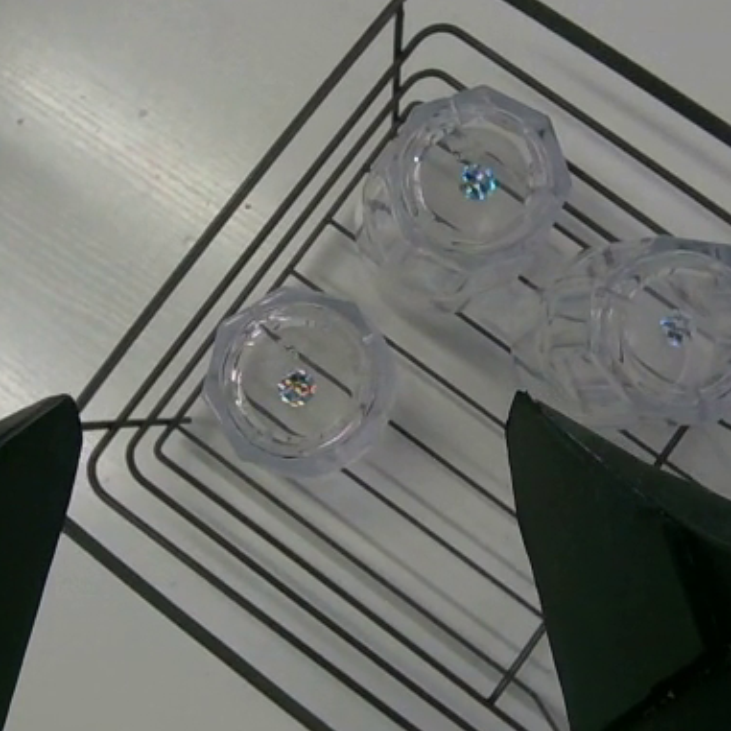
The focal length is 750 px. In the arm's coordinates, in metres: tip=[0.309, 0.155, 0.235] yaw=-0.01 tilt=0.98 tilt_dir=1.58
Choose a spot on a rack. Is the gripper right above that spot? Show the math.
Rack: at (246, 210)
Going straight down, the gripper lands at: (313, 406)
Offset right in the image ≈ -0.038 m
Offset up in the image ≈ 0.097 m
Image right, in the arm's axes = (cos(yaw), sin(yaw)) = (cos(-0.01), sin(-0.01)) = (1.000, -0.010)
Image up, in the arm's axes = (-sin(yaw), cos(yaw)) = (0.010, 1.000)
Move = offset right × image right + offset up × image up = -0.038 × (1.000, -0.010) + 0.097 × (0.010, 1.000) = (-0.037, 0.097) m
Goal = tip + move = (0.309, 0.155) + (-0.037, 0.097) = (0.272, 0.252) m
Length of the move = √((-0.037)² + 0.097²) = 0.104 m
Lined up (within 0.02 m)? 0.104 ≥ 0.02, so no
